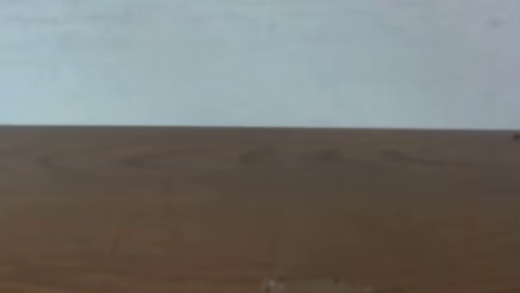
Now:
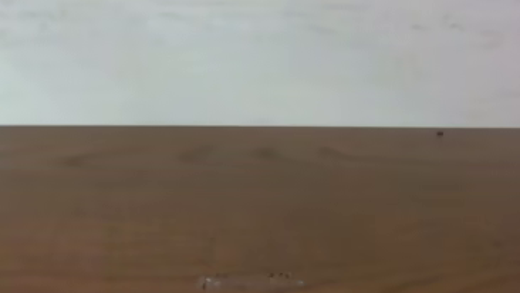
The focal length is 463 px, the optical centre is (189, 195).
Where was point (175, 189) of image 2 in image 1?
[235, 190]
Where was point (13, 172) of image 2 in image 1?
[76, 171]
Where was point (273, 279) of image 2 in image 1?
[338, 285]
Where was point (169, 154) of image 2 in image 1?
[228, 154]
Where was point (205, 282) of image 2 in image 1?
[267, 285]
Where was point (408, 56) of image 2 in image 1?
[483, 53]
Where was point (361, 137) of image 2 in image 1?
[429, 139]
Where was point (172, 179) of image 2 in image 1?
[232, 180]
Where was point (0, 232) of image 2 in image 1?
[65, 229]
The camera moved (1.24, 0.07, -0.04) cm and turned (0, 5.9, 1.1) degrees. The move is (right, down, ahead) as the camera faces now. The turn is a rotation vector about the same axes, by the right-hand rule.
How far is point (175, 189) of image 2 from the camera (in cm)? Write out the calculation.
Match in image 1: (235, 190)
Lens distortion: small
With the camera's turn undone = (235, 190) rotated by (0, -5.9, -1.1) degrees = (187, 190)
Disparity in x = 187 − 175 = 12 px
Pixels from centre = 187 − 189 = -2 px
Depth = (focal length × move right − pixels from centre × move ahead) ÷ disparity = (463 × 1.24 − (-2) × (-0.04)) ÷ 12 = (574.12 − 0.08) ÷ 12 = 574.04 ÷ 12 = 47.8 cm
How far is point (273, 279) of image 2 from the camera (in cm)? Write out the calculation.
Match in image 1: (338, 285)
Lens distortion: small
With the camera's turn undone = (338, 285) rotated by (0, -5.9, -1.1) degrees = (289, 280)
Disparity in x = 289 − 273 = 16 px
Pixels from centre = 289 − 189 = 100 px
Depth = (focal length × move right − pixels from centre × move ahead) ÷ disparity = (463 × 1.24 − 100 × (-0.04)) ÷ 16 = (574.12 − (-4)) ÷ 16 = 578.12 ÷ 16 = 36.1 cm
